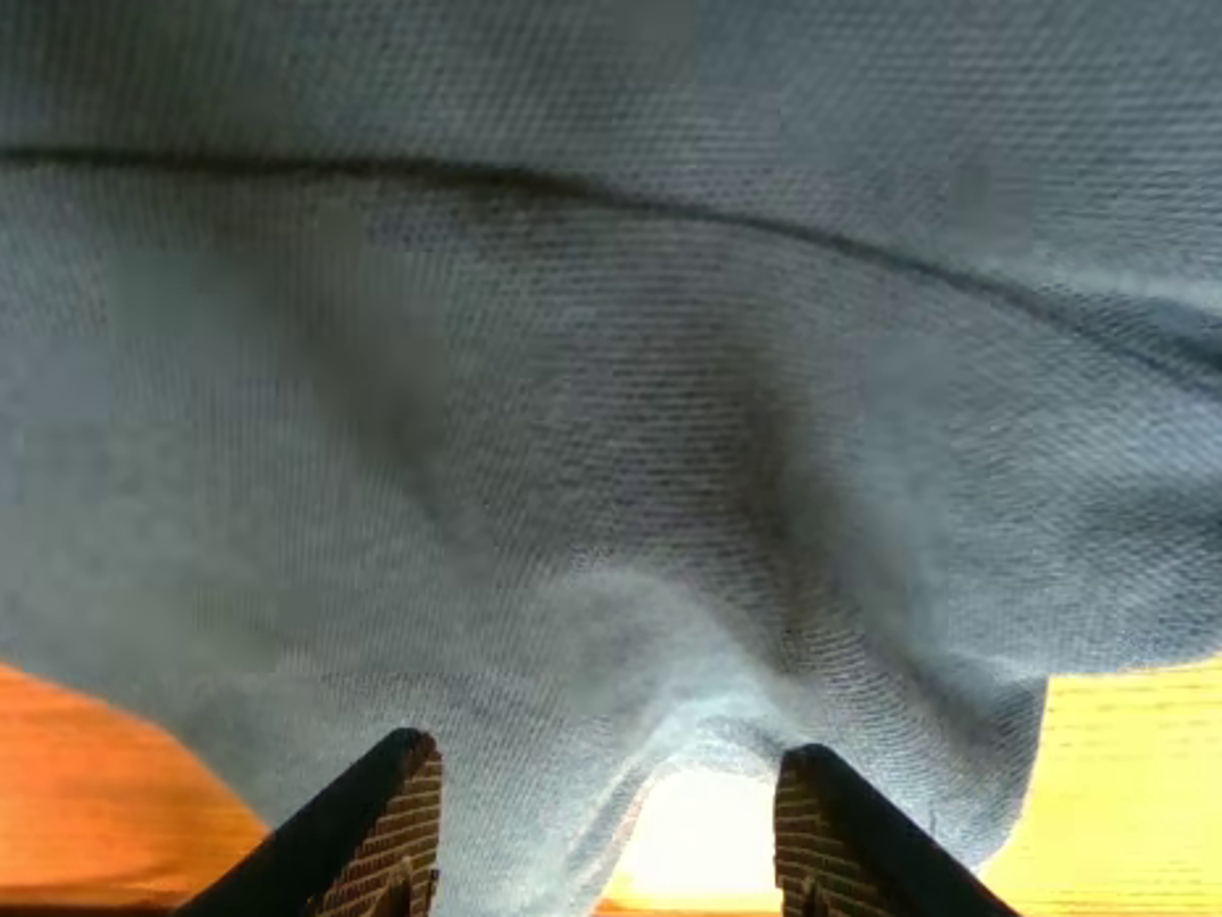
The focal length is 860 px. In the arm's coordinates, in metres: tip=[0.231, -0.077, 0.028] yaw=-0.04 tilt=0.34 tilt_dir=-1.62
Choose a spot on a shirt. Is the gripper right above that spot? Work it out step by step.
Shirt: pixel (558, 395)
Going straight down, the gripper lands at: (611, 513)
Gap right in the picture ≈ -0.007 m
Gap up in the picture ≈ 0.020 m
Picture right, in the arm's axes = (cos(yaw), sin(yaw)) = (cos(-0.04), sin(-0.04)) = (0.999, -0.040)
Picture up, in the arm's axes = (-sin(yaw), cos(yaw)) = (0.040, 0.999)
Move = gap right * picture right + gap up * picture up = -0.007 * (0.999, -0.040) + 0.020 * (0.040, 0.999) = (-0.006, 0.020) m
Goal = tip + move = (0.231, -0.077) + (-0.006, 0.020) = (0.225, -0.057) m
Distance to move = sqrt((-0.006)^2 + 0.020^2) = 0.021 m
Lined up (within 0.02 m)? 0.021 >= 0.02, so no
